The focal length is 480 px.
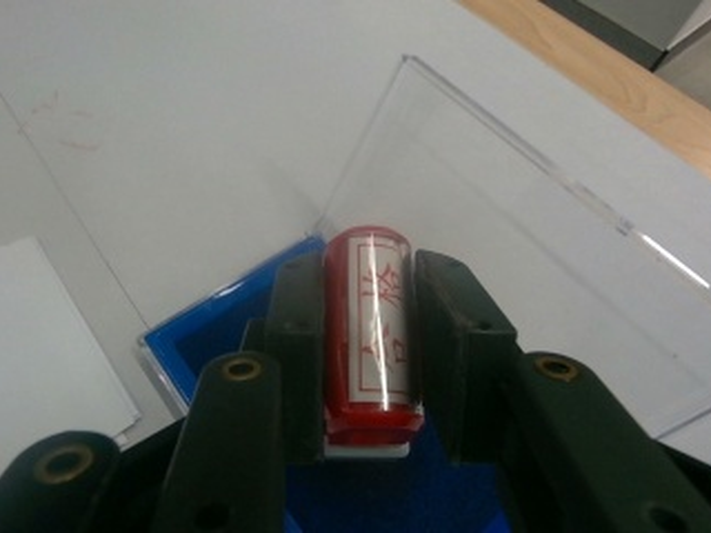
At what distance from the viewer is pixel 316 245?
0.205 m

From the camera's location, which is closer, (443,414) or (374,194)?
(443,414)

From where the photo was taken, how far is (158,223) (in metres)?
0.221

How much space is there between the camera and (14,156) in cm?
23.0

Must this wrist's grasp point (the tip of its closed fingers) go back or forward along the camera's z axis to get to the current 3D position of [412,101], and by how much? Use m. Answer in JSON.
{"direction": "forward", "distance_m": 0.056}

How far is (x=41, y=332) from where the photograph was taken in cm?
18.5

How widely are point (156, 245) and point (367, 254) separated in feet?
0.490

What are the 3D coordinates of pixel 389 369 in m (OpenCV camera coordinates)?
(0.006, 0.019, 0.088)

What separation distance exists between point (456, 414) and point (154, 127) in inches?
9.27

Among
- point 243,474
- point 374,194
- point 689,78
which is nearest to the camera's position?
point 243,474

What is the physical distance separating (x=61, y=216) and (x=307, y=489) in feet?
0.543

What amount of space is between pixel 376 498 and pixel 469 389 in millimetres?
102

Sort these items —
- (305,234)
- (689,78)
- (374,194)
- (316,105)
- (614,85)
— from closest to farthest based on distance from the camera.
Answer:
(374,194) < (305,234) < (316,105) < (614,85) < (689,78)

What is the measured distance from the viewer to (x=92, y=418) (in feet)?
0.561

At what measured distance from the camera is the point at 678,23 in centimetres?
140.3

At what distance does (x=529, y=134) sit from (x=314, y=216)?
5.72 inches

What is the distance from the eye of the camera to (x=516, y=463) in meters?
0.071

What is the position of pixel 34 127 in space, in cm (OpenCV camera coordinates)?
(-16.8, -7.3, 24.1)

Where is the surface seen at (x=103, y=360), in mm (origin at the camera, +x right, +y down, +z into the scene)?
(-99, 37, 183)

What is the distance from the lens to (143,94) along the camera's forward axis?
0.865 ft

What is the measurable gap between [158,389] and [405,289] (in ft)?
0.418

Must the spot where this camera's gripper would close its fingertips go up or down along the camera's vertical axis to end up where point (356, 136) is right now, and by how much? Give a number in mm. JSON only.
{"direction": "up", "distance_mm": 79}

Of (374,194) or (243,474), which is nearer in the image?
(243,474)

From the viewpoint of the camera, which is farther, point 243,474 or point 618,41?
point 618,41

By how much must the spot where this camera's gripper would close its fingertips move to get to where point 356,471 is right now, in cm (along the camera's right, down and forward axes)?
(-0.2, 6.3, 5.0)

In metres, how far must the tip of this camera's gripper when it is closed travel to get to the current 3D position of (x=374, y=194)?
0.104

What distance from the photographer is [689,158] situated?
0.328 meters
